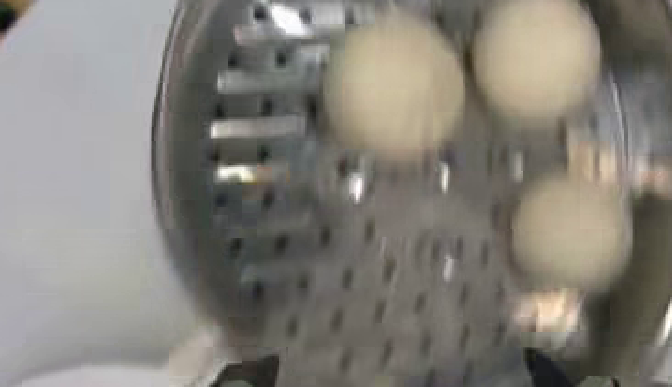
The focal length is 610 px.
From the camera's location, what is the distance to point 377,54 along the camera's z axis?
299 mm

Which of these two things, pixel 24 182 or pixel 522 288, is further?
pixel 24 182

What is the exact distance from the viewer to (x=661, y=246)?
0.329m

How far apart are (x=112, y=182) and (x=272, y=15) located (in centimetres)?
18.8

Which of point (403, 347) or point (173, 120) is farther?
point (403, 347)

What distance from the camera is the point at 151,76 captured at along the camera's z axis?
447mm

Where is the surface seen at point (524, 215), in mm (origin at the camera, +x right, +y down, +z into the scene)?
(108, 13, 341)

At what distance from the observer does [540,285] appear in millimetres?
349

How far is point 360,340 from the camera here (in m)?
0.333

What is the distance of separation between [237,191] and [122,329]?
183mm

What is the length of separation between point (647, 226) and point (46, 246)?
387 mm

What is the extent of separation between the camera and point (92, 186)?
43.2 centimetres

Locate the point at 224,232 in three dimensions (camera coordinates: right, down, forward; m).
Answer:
(-0.056, 0.020, 0.311)

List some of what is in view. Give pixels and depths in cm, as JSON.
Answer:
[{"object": "tray", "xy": [281, 153], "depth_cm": 32.1}]

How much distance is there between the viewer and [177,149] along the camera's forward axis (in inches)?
11.95

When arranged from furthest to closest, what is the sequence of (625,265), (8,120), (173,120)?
(8,120) > (625,265) > (173,120)

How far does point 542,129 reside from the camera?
36.8 centimetres

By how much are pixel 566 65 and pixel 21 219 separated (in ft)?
1.178
